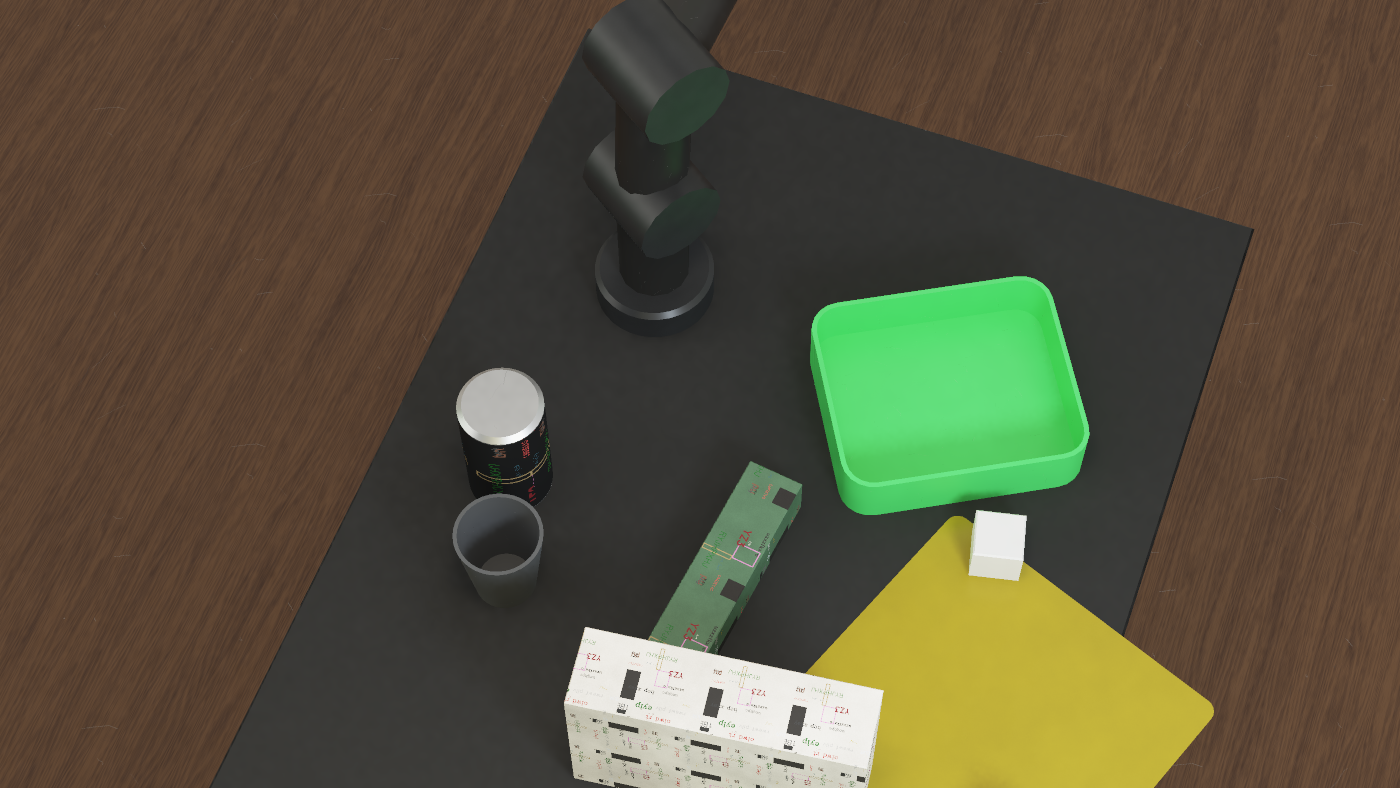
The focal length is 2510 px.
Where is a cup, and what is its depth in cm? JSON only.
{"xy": [500, 547], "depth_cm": 193.0}
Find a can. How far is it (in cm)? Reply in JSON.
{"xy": [505, 435], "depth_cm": 185.4}
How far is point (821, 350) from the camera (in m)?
2.03
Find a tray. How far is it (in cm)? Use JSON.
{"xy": [947, 395], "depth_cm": 200.6}
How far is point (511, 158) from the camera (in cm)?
298.8
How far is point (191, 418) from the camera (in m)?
2.82
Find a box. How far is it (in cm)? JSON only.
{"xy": [730, 562], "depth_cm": 189.4}
